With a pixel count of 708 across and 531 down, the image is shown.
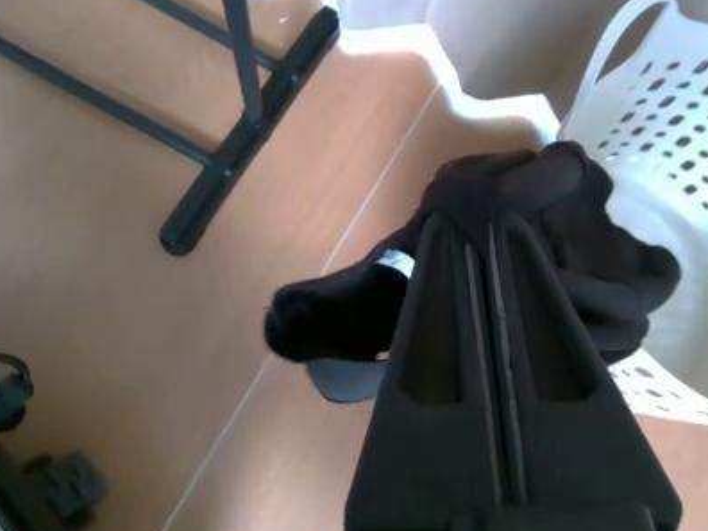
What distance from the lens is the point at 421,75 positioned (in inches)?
34.41

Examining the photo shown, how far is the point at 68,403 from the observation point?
0.730 metres

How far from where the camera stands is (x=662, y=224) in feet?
2.599

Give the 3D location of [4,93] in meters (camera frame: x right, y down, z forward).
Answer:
(-0.450, -0.224, 0.815)

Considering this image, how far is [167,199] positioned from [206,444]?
0.314 m

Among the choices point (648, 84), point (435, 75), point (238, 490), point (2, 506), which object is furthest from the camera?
point (435, 75)

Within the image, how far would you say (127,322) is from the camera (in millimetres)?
757

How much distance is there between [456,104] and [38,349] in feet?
2.091

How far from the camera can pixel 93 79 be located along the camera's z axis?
2.714 ft

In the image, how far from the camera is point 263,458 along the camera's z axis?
2.390 feet

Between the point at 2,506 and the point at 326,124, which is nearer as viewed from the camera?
the point at 2,506

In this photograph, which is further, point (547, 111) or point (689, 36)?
point (547, 111)

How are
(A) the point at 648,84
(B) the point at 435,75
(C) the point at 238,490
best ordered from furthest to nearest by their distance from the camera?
1. (B) the point at 435,75
2. (C) the point at 238,490
3. (A) the point at 648,84

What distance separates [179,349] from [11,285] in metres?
0.212

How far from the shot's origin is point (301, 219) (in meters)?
0.804

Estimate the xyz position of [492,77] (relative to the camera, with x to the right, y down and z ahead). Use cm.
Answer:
(19.2, -26.0, 78.6)

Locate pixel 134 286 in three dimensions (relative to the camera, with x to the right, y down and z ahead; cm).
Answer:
(-26.8, 2.6, 76.8)

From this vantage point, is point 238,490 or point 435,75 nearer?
point 238,490

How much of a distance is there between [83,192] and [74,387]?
24.3 cm

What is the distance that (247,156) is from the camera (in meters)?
0.800

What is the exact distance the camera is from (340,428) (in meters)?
0.742

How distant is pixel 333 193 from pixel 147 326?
11.36 inches

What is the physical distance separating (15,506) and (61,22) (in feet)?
2.100
